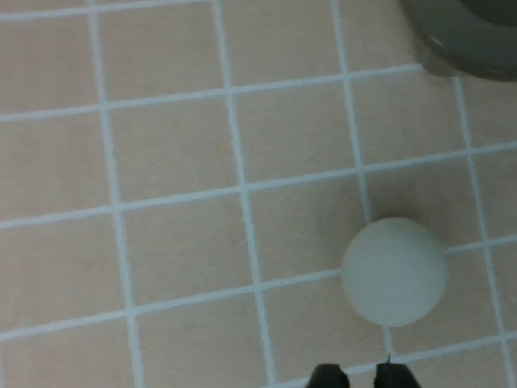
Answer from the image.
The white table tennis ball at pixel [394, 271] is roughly 0.040 m across.
